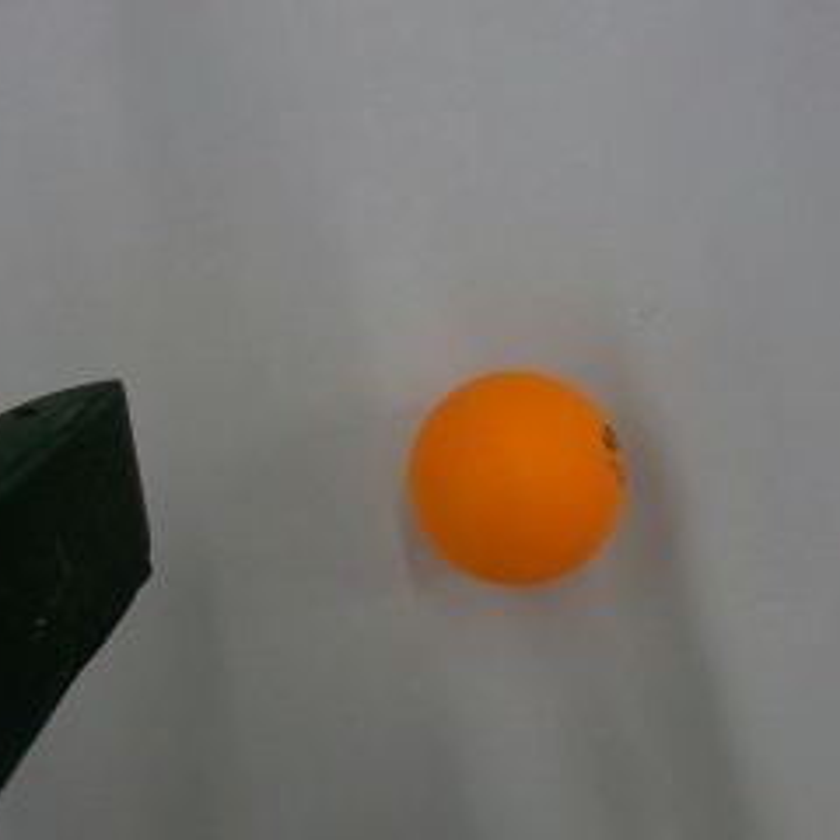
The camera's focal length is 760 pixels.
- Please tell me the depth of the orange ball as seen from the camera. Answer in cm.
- 13.0 cm
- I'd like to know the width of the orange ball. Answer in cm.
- 3.8 cm
